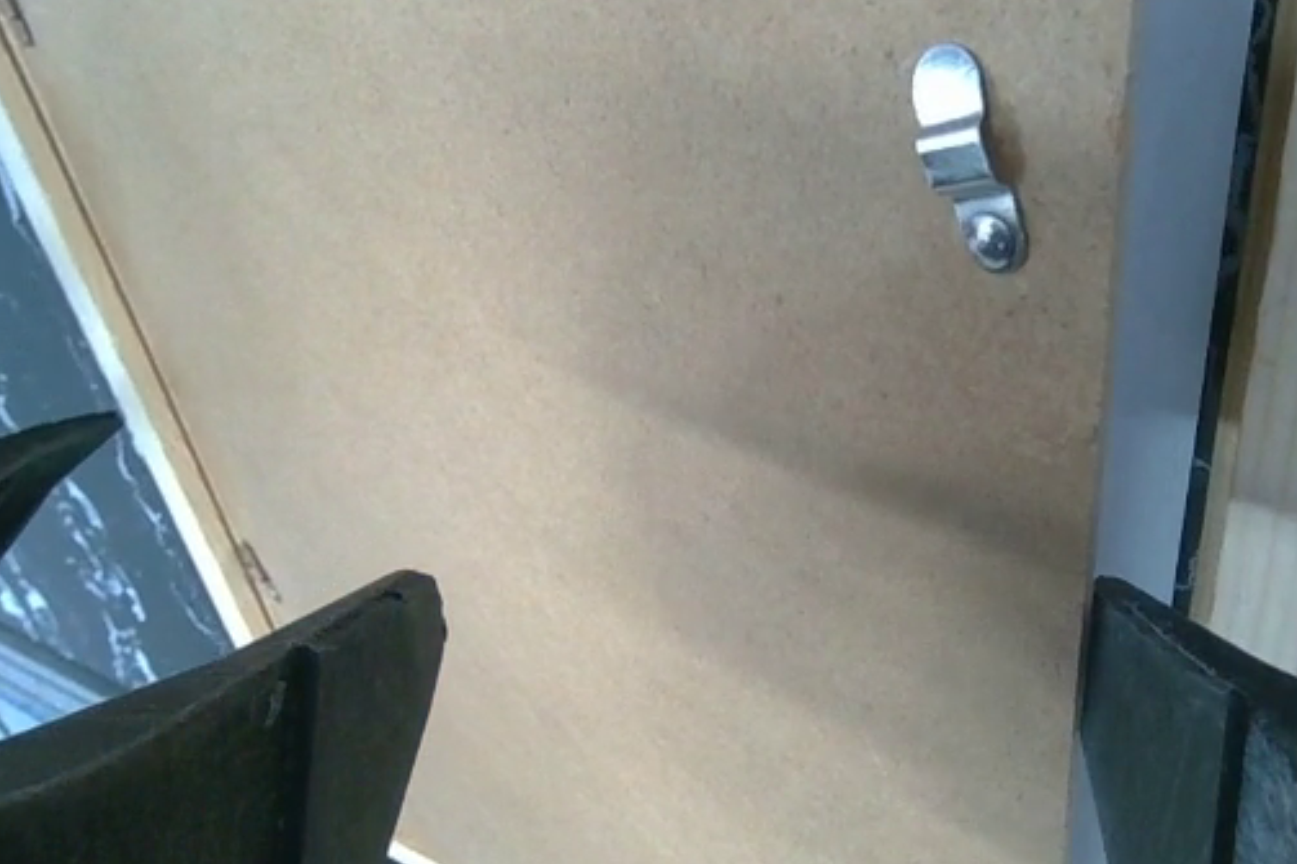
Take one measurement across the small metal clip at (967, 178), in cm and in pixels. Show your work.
Actual size ≈ 2.7 cm
Opposite edges: (931, 46), (993, 273)
Apparent size = sqrt((993 - 931)^2 + (273 - 46)^2) = 235 px
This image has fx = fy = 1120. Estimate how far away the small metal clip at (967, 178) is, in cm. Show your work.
Depth = focal length * actual size / apparent size = 1120 * 2.7 / 235 = 12.9 cm
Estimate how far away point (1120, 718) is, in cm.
12.6
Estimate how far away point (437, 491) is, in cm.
26.3
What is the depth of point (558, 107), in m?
0.171
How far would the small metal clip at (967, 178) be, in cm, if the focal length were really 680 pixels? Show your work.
Depth = focal length * actual size / apparent size = 680 * 2.7 / 235 = 7.8 cm
